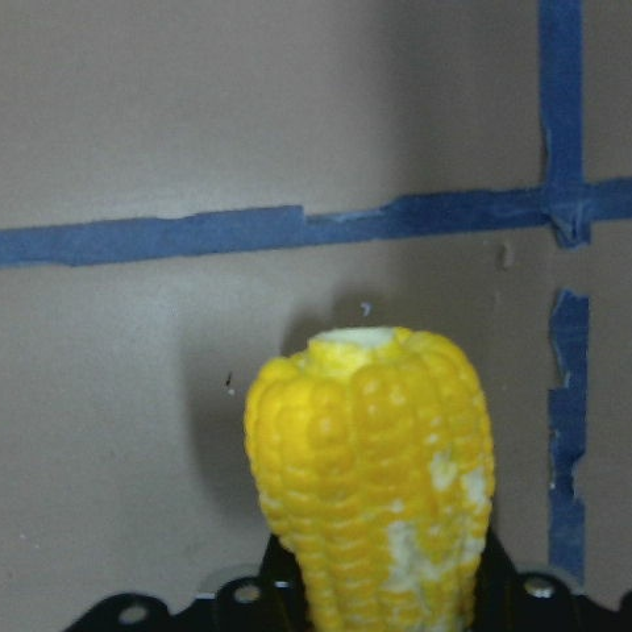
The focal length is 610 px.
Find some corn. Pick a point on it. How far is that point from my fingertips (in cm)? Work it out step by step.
Where the fingertips would meet: pixel (375, 536), depth ~ 16.0 cm
Corn: pixel (370, 437), depth ~ 11.9 cm
Forward = object depth - fingertip depth = 11.9 - 16.0 = -4.1 cm
Right of the fingertips ~ -0.4 cm
Down from the fingertips ~ -3.4 cm
Straight-line distance = sqrt(forward**2 + right**2 + down**2) = sqrt((-4.1)**2 + (-0.4)**2 + (-3.4)**2) = 5.3 cm
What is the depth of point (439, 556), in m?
0.124
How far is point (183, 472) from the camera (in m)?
0.172
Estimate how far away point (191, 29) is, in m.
0.146
